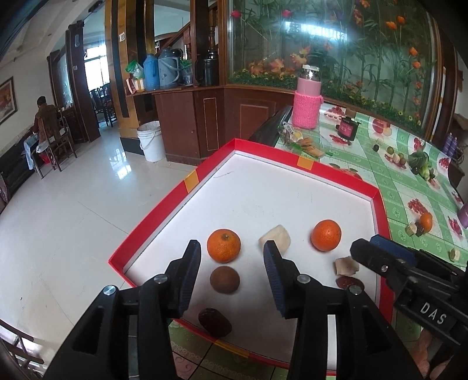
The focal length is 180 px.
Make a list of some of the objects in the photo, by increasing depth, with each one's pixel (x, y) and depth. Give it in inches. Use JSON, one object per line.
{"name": "dark red date", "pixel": [217, 326], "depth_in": 4.2}
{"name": "dark red date", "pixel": [343, 282], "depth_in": 5.3}
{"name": "red and white tray", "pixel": [248, 189], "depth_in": 9.4}
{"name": "pink bottle", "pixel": [309, 83], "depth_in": 14.4}
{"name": "blue plastic jug", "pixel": [170, 67], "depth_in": 42.3}
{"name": "black thermos", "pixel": [208, 74], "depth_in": 44.7}
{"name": "blue plastic jug", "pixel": [152, 81], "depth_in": 47.7}
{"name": "white plastic bucket", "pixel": [149, 134], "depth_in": 61.0}
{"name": "wooden chair", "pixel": [105, 91], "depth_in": 103.0}
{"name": "wooden chair", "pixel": [99, 106], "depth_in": 105.8}

